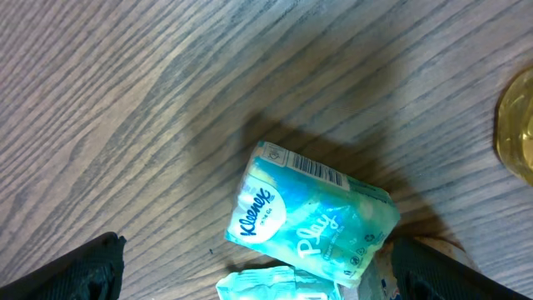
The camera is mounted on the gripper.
In the left-right direction, the mint-green crinkled plastic packet at (313,217) is displaced from the claw by two centimetres right.
Along where the gripper points, the separation between its tips and the mint-green crinkled plastic packet at (313,217) is three centimetres.
